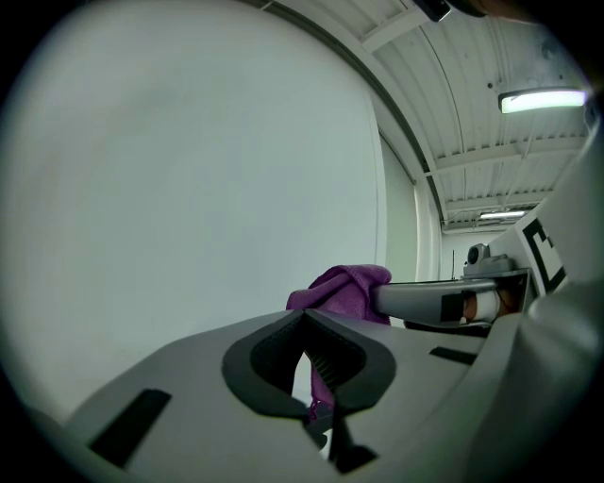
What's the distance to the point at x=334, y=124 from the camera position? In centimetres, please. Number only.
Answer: 41.8
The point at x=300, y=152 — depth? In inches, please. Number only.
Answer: 12.6
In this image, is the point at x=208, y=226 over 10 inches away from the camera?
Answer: No
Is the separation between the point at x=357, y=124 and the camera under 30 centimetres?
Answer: No
